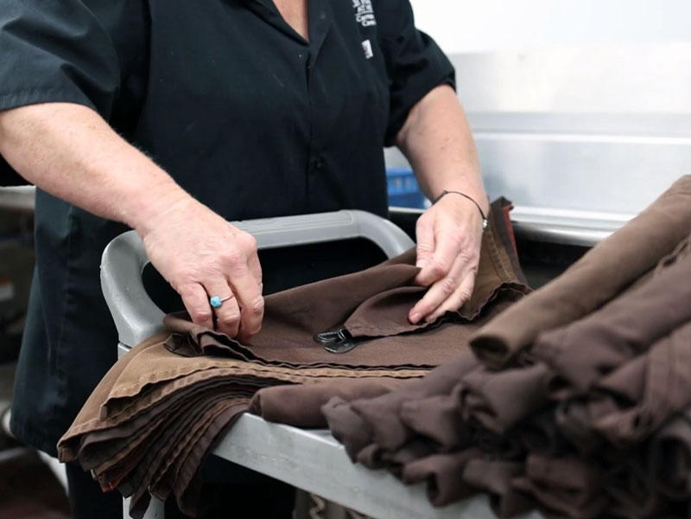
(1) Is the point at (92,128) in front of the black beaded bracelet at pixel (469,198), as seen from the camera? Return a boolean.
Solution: true
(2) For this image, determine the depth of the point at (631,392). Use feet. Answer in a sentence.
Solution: The camera is 3.1 ft from the point at (631,392).
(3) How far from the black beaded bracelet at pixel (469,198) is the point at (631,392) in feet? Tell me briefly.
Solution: Best guess: 2.2 ft.
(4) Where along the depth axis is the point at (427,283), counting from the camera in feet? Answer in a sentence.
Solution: I'd estimate 4.9 ft.
